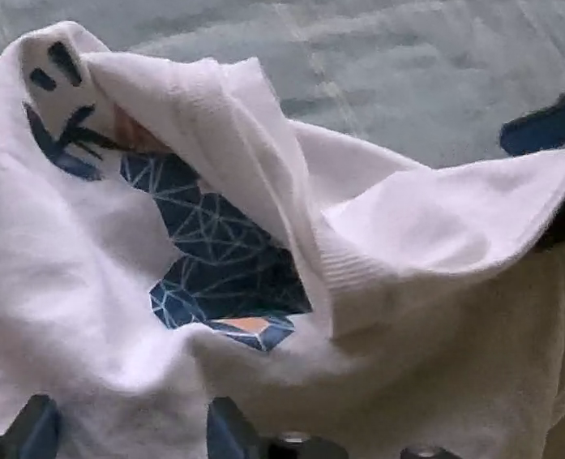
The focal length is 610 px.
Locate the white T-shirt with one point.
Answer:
[106,289]

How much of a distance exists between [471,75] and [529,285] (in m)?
0.22

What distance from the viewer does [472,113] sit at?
0.37 metres

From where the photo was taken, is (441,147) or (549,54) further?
(549,54)

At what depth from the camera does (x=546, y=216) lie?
0.18 m

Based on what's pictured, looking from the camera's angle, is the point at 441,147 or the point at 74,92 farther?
the point at 441,147

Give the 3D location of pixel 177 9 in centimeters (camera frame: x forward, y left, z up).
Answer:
(32.2, 5.4, 12.3)

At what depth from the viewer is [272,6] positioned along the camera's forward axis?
13.51 inches

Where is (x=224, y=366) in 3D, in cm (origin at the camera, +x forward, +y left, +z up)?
(15.3, 1.4, -3.5)

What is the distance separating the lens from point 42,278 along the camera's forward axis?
0.473ft

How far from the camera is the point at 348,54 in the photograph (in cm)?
34.7

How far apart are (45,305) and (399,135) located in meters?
0.24

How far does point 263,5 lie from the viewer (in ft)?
1.12

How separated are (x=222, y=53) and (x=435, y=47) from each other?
149mm

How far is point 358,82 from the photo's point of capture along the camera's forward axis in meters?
0.34

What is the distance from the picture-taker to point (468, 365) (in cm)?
19.4

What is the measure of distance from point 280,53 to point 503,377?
0.21 meters
